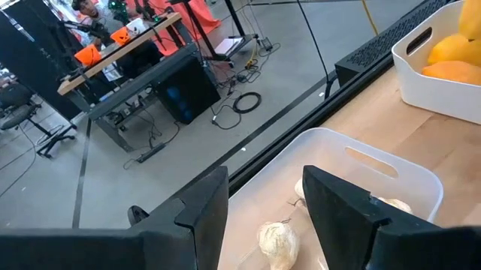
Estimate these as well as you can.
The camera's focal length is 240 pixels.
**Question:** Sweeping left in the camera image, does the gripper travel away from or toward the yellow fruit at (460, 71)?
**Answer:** away from

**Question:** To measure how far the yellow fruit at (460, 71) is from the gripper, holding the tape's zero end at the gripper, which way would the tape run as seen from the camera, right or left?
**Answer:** right

